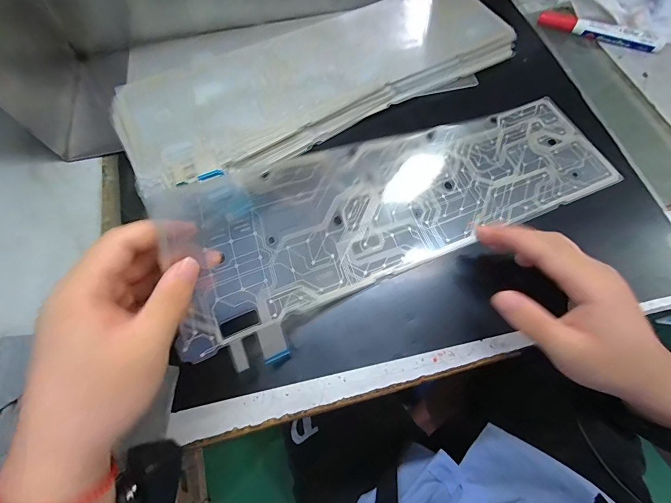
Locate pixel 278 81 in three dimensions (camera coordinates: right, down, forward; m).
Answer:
(-0.062, -0.186, 0.375)

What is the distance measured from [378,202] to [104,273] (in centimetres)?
21.9

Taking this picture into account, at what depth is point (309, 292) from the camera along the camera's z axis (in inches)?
11.11

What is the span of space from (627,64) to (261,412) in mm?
558

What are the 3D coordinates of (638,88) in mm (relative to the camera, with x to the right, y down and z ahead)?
(350, -188, 397)

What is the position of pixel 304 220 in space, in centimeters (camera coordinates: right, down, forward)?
(-2.5, -2.5, 27.6)

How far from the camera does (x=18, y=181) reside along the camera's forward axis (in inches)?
14.65

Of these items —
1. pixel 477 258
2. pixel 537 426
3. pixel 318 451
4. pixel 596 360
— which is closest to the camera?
pixel 596 360

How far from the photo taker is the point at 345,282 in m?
0.295

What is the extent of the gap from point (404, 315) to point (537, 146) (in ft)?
0.776

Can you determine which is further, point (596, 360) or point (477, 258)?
point (477, 258)

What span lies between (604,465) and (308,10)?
72.0 centimetres

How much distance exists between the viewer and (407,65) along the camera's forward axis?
0.382 meters

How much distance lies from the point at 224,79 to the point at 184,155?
10.4cm

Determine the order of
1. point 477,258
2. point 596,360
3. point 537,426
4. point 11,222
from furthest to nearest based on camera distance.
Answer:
point 537,426 > point 11,222 > point 477,258 > point 596,360

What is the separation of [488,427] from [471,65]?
44.4 centimetres

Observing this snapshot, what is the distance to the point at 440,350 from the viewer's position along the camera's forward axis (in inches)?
11.13

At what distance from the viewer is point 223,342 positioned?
0.250 metres

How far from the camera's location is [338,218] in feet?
0.971

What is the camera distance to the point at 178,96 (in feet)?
1.226

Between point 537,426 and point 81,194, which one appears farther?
point 537,426

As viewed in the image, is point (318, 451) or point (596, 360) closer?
point (596, 360)

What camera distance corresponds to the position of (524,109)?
384mm
